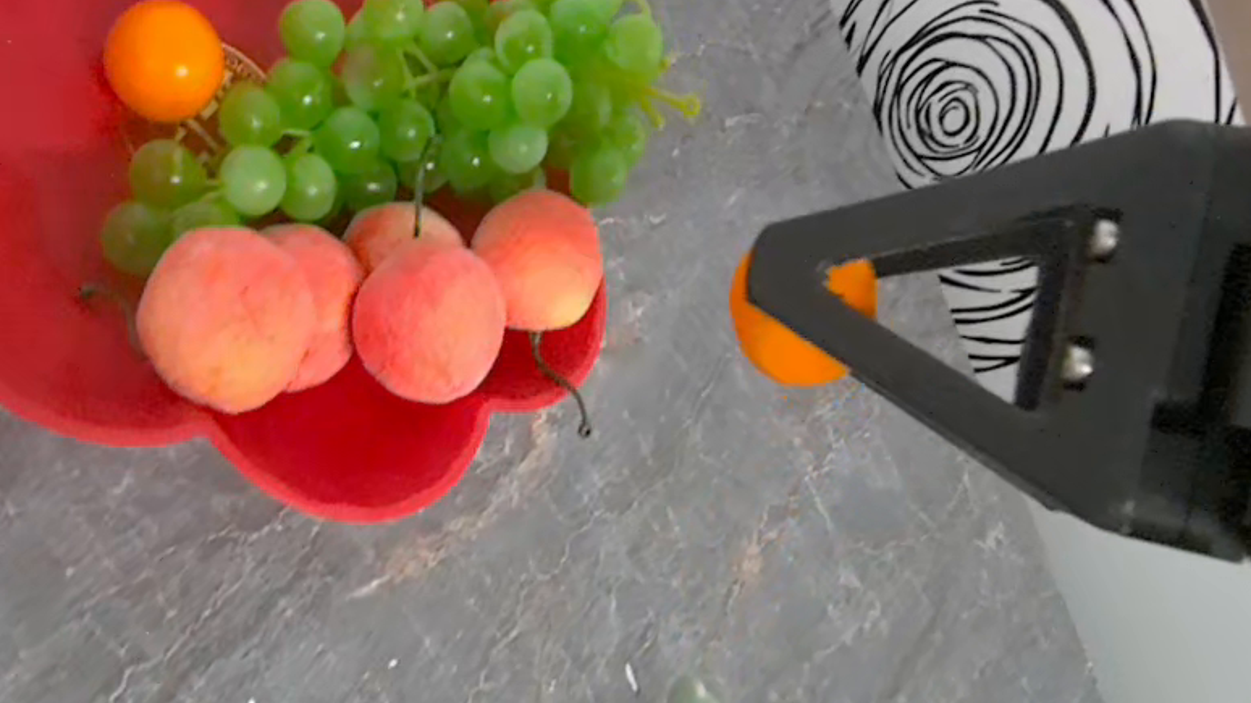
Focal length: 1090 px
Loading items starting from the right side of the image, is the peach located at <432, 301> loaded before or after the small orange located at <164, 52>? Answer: before
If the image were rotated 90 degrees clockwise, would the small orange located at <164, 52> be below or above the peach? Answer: above
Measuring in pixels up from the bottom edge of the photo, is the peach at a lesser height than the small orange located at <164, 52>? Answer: yes
